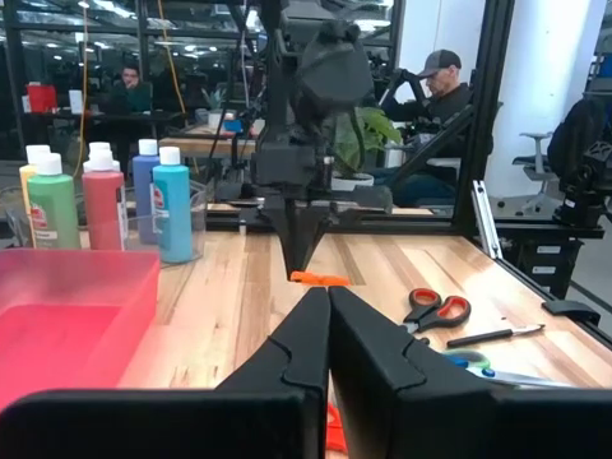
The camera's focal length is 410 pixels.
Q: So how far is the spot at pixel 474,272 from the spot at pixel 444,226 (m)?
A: 0.17
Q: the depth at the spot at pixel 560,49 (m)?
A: 3.38
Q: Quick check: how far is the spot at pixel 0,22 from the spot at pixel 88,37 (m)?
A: 0.86
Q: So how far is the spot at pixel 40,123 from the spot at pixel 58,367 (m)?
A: 4.27
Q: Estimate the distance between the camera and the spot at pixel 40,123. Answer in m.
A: 3.81
